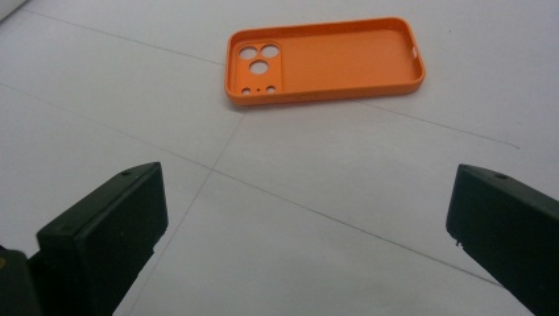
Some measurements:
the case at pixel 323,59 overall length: 158 mm
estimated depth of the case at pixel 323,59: 243 mm
